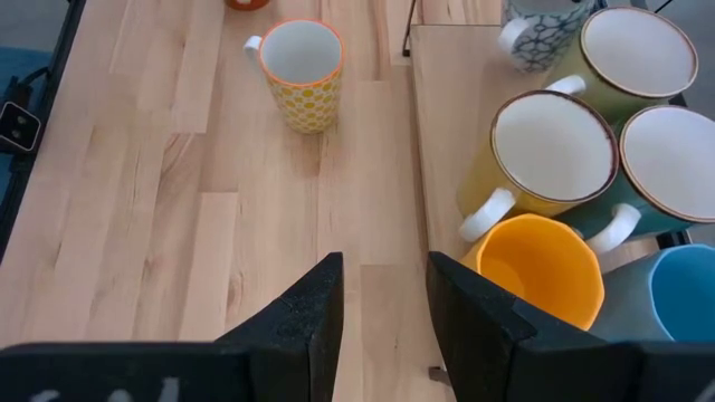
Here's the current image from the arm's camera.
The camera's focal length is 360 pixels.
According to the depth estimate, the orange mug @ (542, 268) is 30.5 centimeters from the camera.
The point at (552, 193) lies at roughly 25.2 centimeters from the camera.
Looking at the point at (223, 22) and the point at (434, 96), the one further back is the point at (223, 22).
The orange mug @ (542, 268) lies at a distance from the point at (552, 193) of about 8.4 centimeters.
